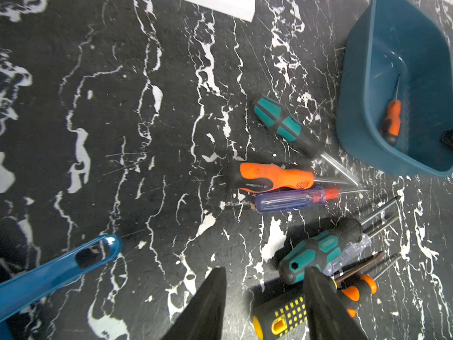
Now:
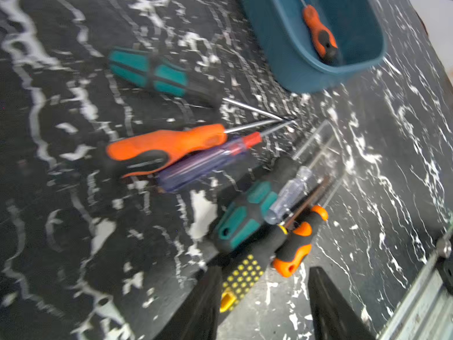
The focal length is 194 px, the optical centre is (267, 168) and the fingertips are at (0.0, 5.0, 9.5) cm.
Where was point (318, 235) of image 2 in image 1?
[360, 304]
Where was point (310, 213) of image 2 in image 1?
[360, 280]
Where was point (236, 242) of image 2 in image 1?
[299, 278]
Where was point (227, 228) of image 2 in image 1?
[296, 263]
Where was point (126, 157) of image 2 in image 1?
[249, 177]
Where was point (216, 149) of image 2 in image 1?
[303, 192]
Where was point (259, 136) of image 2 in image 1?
[337, 193]
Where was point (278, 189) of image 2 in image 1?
[342, 247]
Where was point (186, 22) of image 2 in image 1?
[306, 84]
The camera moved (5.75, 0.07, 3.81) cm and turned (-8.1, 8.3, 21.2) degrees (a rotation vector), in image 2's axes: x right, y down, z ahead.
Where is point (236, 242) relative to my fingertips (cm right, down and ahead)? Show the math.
Same point in image 1: (299, 278)
Lens distortion: small
Without the rotation = (299, 278) rotated by (8.1, -8.3, -21.2) degrees = (300, 230)
Parallax in x = 300 - 236 = 64 px
Pixels from centre = 300 - 267 = 33 px
Depth = (focal length * move right - pixels from centre * move ahead) / parallax = (194 * 5.75 - 33 * 3.81) / 64 = (1115.5 - 125.73) / 64 = 989.77 / 64 = 15.5 cm
Right of the camera: about -2.5 cm
Down from the camera: about 5.5 cm
Offset = (right, down, depth) - fingertips = (-2.5, 5.5, 15.5) - (0.0, 5.0, 9.5) = (-2.5, 0.5, 6.0) cm
If I closed now, would that point be between the fingertips? no
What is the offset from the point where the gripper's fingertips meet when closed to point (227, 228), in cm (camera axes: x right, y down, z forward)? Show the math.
Same point in image 1: (296, 263)
Lens distortion: small
Without the rotation = (296, 263) rotated by (8.1, -8.3, -21.2) degrees = (293, 219)
Parallax in x = 293 - 227 = 66 px
Pixels from centre = 293 - 267 = 26 px
Depth = (focal length * move right - pixels from centre * move ahead) / parallax = (194 * 5.75 - 26 * 3.81) / 66 = (1115.5 - 99.06) / 66 = 1016.44 / 66 = 15.4 cm
Right of the camera: about -3.2 cm
Down from the camera: about 4.5 cm
Offset = (right, down, depth) - fingertips = (-3.2, 4.5, 15.4) - (0.0, 5.0, 9.5) = (-3.2, -0.5, 5.9) cm
If I closed now, would that point be between the fingertips? no
